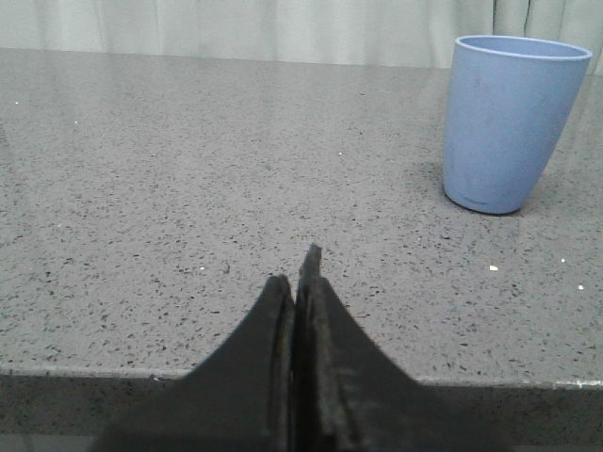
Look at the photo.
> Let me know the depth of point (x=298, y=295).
About 12.3 cm.
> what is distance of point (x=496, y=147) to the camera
The camera is 28.7 cm from point (x=496, y=147).
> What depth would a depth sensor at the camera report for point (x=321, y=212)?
30.9 cm.
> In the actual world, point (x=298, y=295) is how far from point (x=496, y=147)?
Close to 21.2 cm.
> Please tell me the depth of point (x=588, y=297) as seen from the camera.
Somewhere near 24.0 cm.
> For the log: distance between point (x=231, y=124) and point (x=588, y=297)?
About 33.7 cm.
